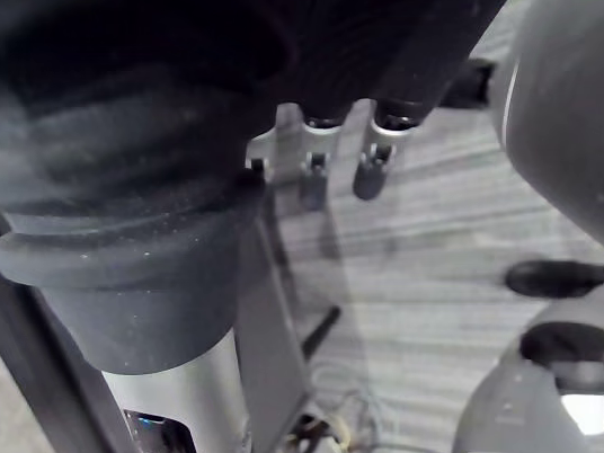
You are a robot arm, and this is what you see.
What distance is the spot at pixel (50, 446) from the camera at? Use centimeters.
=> I'd estimate 28.8 centimeters.
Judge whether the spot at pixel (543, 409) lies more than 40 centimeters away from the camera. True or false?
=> false
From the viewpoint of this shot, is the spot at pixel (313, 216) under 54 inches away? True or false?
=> true
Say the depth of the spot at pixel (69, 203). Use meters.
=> Close to 0.049 meters.
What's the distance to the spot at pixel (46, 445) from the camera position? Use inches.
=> 11.3 inches from the camera.
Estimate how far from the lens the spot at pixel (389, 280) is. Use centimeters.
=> The spot at pixel (389, 280) sits about 72.9 centimeters away.
